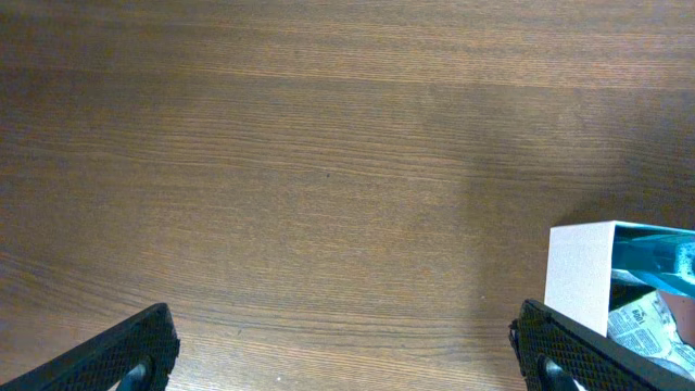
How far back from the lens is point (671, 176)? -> 13.2in
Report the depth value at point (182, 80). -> 16.0in
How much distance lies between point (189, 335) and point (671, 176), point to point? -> 19.7in
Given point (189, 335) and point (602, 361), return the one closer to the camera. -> Point (602, 361)
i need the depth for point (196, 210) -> 14.9in
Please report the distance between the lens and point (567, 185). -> 13.5in
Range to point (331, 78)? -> 15.2in
